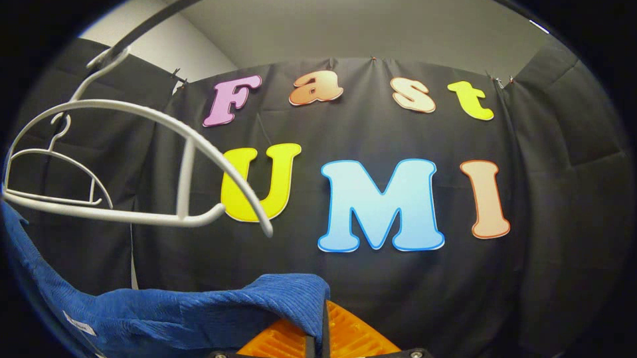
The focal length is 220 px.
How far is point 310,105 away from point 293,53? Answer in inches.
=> 74.6
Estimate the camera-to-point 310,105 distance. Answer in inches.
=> 30.3
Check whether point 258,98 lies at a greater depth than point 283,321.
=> yes
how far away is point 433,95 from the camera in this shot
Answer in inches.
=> 27.6
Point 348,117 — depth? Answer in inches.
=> 28.0
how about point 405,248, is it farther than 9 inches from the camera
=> yes
